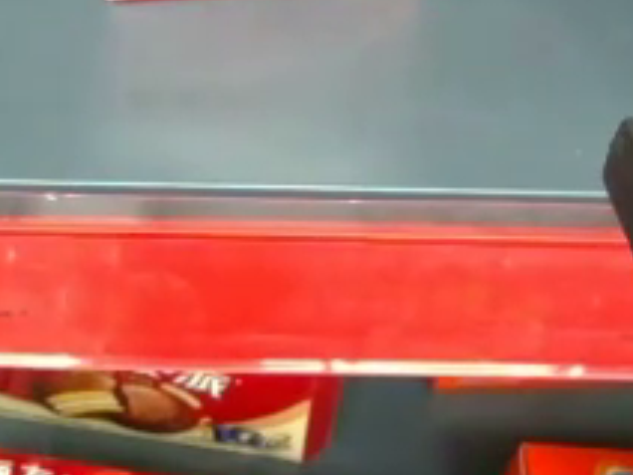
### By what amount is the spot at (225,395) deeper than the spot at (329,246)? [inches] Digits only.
14.1

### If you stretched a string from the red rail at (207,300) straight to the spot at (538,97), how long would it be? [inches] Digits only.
4.2

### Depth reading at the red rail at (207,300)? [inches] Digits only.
9.7

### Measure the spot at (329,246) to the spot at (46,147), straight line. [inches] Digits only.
3.0

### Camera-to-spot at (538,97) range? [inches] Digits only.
10.9

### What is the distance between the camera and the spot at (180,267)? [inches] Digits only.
9.5

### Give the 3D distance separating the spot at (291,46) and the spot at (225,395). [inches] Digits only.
14.1

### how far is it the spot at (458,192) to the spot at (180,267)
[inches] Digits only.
2.8

